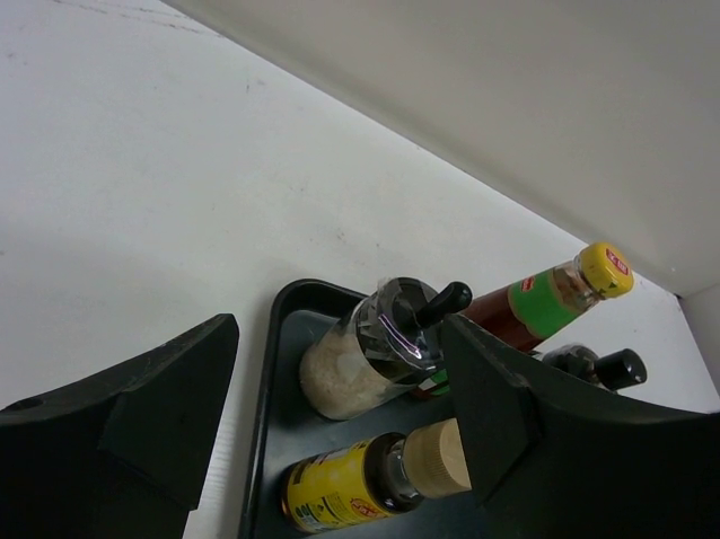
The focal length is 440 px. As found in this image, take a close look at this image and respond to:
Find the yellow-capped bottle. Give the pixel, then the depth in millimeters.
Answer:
[546, 303], 269 millimeters

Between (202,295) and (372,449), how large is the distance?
6.88 inches

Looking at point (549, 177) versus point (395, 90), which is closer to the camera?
point (395, 90)

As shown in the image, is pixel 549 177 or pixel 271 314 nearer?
pixel 271 314

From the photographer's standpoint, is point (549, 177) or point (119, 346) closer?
point (119, 346)

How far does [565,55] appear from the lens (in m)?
0.498

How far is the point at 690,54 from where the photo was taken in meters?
0.486

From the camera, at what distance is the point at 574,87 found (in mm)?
528

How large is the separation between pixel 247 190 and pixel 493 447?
337 mm

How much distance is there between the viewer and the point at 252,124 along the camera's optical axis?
435mm

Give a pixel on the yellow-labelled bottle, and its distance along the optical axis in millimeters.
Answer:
[349,489], 210 millimeters

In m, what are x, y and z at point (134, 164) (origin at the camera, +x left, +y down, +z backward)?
(0.178, -0.083, -0.342)

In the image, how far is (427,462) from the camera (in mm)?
175

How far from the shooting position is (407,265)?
450mm

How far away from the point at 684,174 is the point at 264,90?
571mm

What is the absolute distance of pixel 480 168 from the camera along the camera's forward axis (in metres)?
0.628

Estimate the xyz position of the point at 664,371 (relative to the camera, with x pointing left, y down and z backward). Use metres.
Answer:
(-0.433, 0.145, -0.625)

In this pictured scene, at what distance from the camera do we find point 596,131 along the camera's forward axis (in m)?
0.572

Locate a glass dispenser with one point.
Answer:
(366, 365)

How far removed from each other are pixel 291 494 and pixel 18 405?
21.6cm
